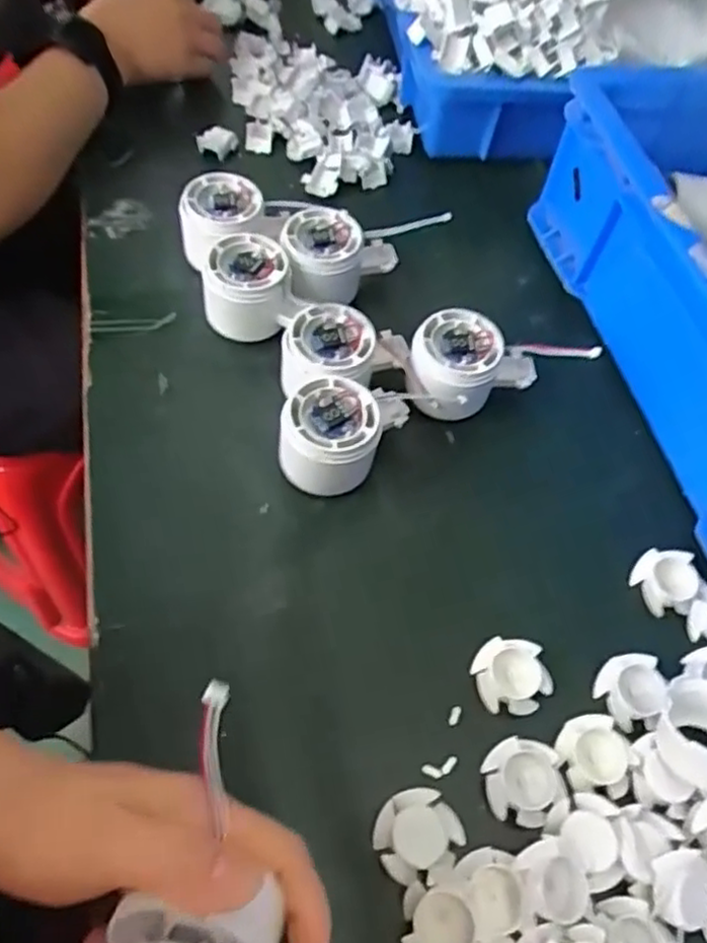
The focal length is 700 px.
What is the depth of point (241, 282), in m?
0.46
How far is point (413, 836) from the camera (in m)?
0.34
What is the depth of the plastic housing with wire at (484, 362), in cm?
47.0
